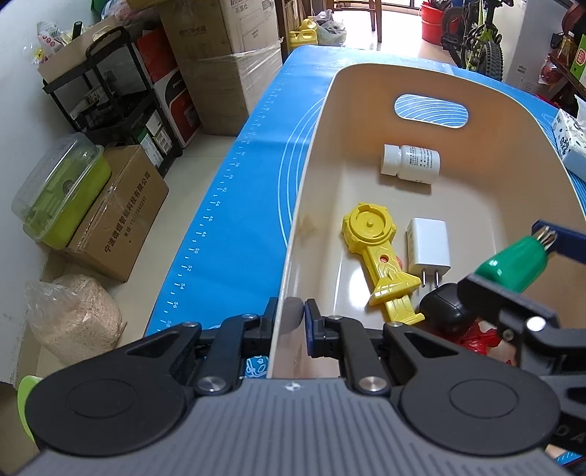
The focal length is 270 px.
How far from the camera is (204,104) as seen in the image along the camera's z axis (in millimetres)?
915

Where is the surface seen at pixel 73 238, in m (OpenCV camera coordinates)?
(-0.610, -0.007, 0.571)

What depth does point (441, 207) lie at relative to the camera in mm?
252

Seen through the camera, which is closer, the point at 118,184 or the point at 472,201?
the point at 472,201

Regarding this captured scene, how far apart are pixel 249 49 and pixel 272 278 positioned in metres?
0.859

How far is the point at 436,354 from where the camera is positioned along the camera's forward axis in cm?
7.2

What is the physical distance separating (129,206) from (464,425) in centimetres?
88.6

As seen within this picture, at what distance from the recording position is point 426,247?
0.669 ft

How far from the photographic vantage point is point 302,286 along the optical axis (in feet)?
0.471

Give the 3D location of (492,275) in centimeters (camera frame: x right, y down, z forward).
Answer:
(8.3, 1.4, 9.2)

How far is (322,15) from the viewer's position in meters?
1.270

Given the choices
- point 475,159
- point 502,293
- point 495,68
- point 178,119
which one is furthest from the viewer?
point 178,119

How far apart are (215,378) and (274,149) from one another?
292mm

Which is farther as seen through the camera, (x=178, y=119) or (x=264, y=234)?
(x=178, y=119)

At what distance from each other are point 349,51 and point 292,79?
0.561ft

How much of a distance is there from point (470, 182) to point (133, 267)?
0.892 metres

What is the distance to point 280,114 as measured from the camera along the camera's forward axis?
1.152ft

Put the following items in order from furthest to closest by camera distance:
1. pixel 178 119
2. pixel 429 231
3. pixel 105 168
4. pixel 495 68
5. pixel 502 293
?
1. pixel 178 119
2. pixel 105 168
3. pixel 495 68
4. pixel 429 231
5. pixel 502 293

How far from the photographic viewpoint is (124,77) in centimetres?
69.7

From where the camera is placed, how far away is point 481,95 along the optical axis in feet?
0.617

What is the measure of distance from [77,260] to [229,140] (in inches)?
28.32

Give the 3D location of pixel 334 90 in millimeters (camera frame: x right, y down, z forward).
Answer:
(30, -115, 184)

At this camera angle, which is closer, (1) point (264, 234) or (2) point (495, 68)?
(1) point (264, 234)
